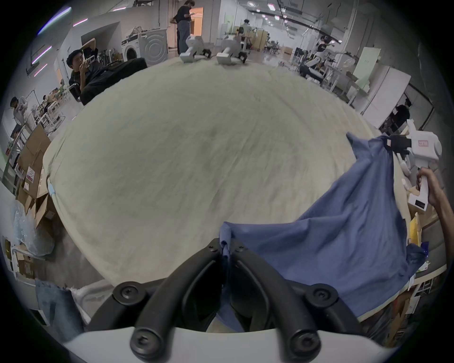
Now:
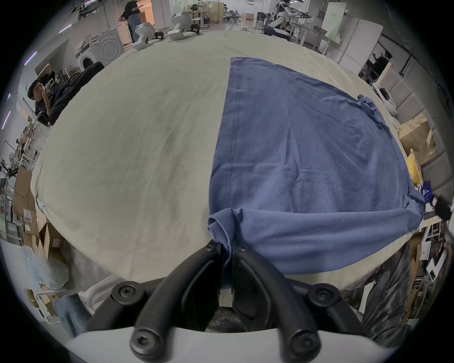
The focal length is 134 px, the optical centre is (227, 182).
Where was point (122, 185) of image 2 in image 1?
[160, 227]
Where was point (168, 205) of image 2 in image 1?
hidden
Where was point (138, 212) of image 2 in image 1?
[175, 259]
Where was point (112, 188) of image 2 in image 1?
[147, 225]
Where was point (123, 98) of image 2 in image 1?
[167, 121]
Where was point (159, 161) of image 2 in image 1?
[203, 216]
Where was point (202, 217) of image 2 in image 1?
hidden
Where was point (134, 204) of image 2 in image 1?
[172, 250]
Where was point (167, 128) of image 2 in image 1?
[213, 182]
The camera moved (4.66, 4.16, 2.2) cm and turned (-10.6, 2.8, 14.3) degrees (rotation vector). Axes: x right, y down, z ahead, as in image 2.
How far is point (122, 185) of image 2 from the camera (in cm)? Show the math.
Same point in image 1: (160, 227)
Lens distortion: too large to triangulate
Estimated depth ≈ 12.4 cm
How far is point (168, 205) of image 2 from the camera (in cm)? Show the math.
Same point in image 1: hidden, so can't triangulate
Estimated depth ≈ 12.1 cm
